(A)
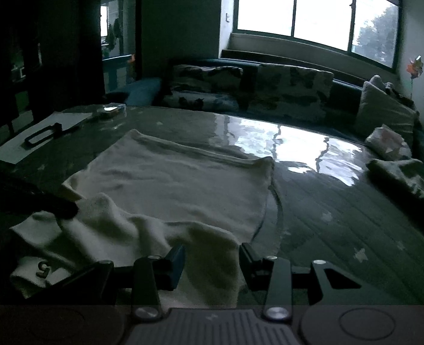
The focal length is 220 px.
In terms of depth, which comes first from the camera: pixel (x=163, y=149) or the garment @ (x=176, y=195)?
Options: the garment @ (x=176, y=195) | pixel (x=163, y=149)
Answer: the garment @ (x=176, y=195)
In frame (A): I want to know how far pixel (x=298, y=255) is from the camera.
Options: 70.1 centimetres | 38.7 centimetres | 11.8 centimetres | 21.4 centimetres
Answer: 21.4 centimetres
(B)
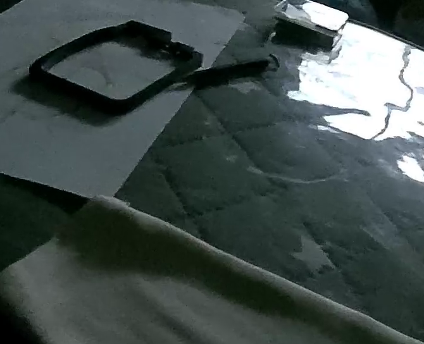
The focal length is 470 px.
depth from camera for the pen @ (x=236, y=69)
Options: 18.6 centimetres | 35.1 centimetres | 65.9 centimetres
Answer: 35.1 centimetres
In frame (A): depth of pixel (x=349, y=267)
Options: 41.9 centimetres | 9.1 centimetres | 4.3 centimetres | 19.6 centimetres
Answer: 19.6 centimetres
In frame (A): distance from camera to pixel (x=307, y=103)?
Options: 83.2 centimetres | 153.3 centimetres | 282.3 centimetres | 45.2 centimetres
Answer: 153.3 centimetres
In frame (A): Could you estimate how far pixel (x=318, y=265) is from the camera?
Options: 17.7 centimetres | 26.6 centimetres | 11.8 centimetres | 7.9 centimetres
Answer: 7.9 centimetres
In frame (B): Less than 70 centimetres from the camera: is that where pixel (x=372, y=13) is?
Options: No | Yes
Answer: No
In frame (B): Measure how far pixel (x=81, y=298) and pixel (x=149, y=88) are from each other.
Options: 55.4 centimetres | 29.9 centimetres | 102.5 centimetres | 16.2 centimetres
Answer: 16.2 centimetres
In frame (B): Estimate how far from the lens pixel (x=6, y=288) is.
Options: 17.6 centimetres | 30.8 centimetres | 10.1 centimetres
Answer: 17.6 centimetres
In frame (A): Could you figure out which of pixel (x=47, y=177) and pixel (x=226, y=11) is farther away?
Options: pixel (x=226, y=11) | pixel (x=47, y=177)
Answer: pixel (x=226, y=11)
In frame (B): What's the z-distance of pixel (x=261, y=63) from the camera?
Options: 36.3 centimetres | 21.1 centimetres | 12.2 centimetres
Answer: 36.3 centimetres
